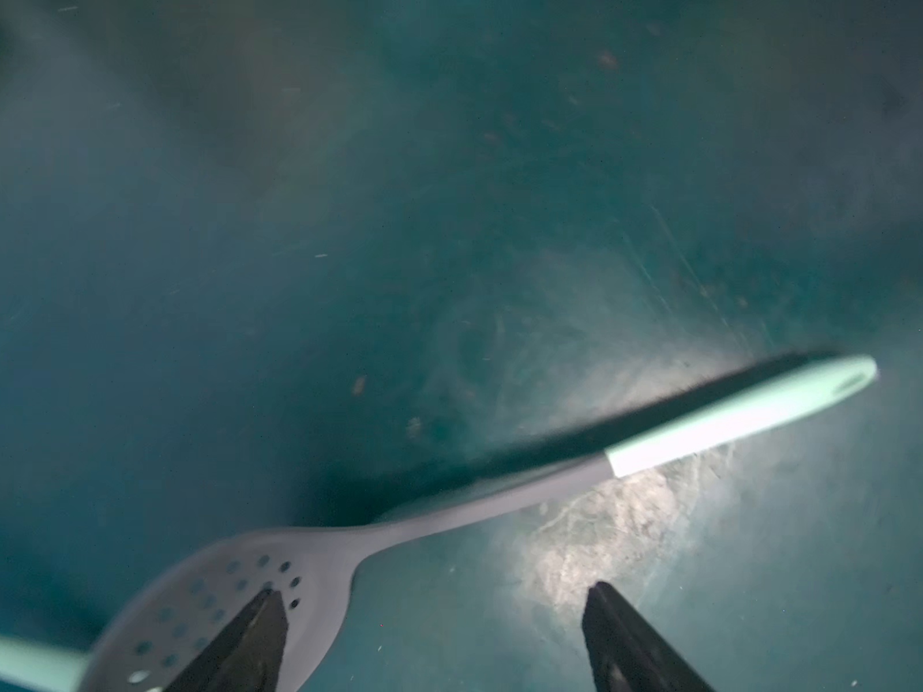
If I want the fingers aimed exactly at the handle at pixel 817,385, how do I shift them without going forward, in mm? Reply in plain English. Just 162 millimeters to the right and 12 millimeters up.
What is the depth gap between the gripper fingertips and the handle at pixel 817,385, along the approach direction only, in mm? Reply in plain English. Around 81 millimeters to go.
